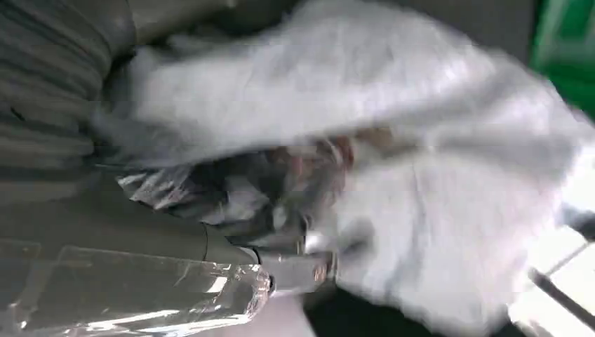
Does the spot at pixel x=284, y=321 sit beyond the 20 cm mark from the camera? Yes.
